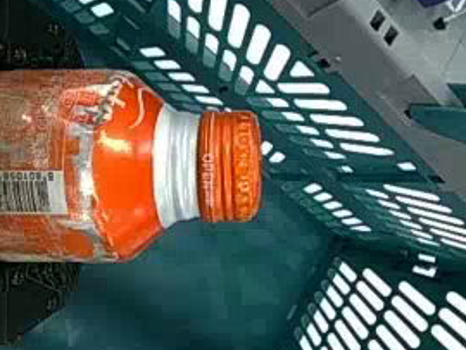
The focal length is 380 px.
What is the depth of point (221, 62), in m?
0.223
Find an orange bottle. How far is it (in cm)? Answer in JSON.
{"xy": [64, 166], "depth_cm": 11.2}
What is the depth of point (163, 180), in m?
0.124
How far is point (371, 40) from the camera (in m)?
0.142
